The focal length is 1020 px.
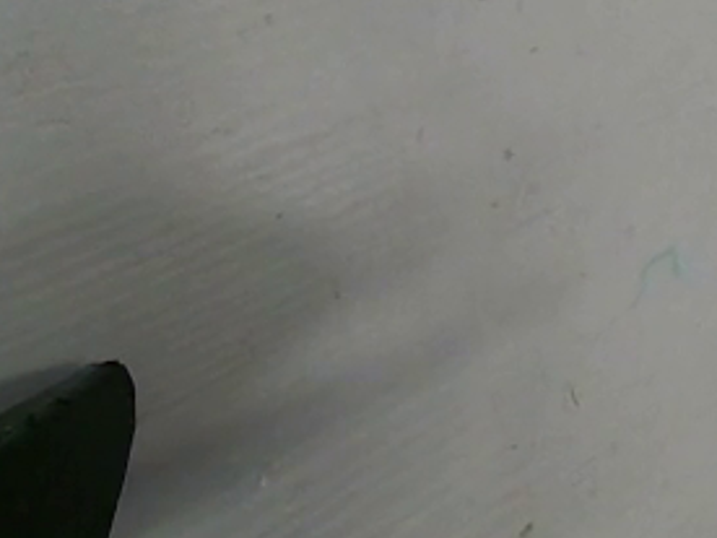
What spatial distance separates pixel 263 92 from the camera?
0.532ft

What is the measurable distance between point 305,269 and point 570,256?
6.2 centimetres

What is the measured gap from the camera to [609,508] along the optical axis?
0.742ft

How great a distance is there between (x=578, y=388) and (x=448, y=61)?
0.078 metres

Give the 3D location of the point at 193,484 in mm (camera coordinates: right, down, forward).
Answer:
(-26, 34, 168)

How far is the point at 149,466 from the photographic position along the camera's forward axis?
0.537 feet

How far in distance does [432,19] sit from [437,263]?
44 mm

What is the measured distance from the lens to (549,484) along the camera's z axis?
21.4 centimetres

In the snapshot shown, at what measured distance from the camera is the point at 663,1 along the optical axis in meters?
0.207

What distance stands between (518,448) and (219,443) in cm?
6.7

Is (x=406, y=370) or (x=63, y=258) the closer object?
(x=63, y=258)

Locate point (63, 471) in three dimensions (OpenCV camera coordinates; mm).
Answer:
(-35, 24, 129)

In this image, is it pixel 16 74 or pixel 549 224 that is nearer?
pixel 16 74

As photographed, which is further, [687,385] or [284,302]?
[687,385]

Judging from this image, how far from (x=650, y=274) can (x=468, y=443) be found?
0.190ft

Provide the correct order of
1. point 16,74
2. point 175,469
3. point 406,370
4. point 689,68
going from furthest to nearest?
point 689,68, point 406,370, point 175,469, point 16,74

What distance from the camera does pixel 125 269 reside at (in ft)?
0.510

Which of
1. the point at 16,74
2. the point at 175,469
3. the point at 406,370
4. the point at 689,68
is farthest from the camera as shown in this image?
the point at 689,68

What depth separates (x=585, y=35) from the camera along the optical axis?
0.197 meters

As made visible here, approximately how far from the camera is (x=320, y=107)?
168 millimetres

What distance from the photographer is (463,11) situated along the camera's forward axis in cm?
18.0

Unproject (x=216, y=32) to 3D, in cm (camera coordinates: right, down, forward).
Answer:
(-2.1, -3.6, 15.6)
